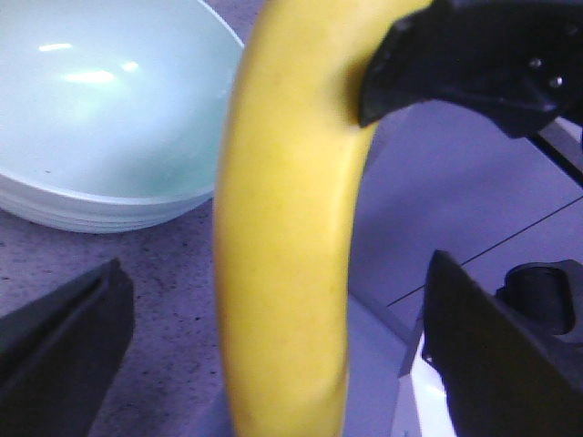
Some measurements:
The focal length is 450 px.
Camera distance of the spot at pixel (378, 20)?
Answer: 97 mm
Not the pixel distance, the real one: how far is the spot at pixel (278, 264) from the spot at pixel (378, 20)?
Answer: 59 mm
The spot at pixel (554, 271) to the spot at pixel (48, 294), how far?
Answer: 428 mm
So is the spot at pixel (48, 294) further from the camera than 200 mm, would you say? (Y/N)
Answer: N
